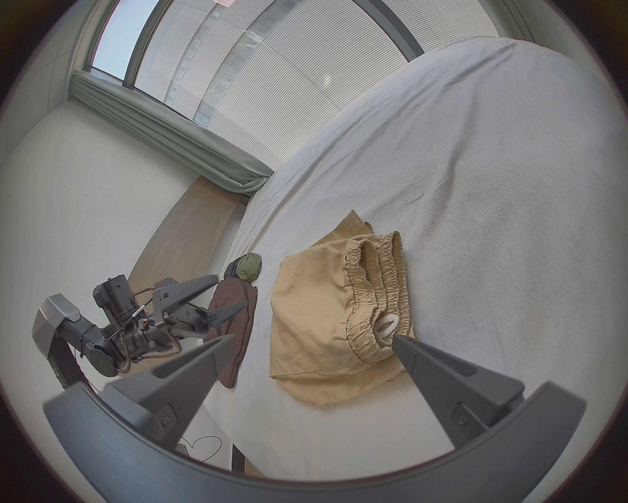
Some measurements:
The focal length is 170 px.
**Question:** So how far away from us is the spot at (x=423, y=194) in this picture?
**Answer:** 0.214 m

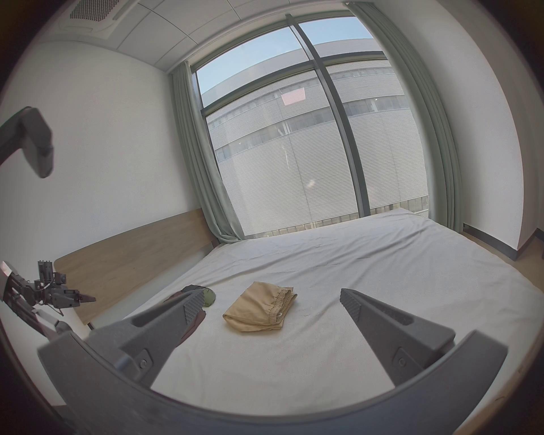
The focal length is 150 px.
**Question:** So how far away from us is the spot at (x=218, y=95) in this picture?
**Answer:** 1.420 m

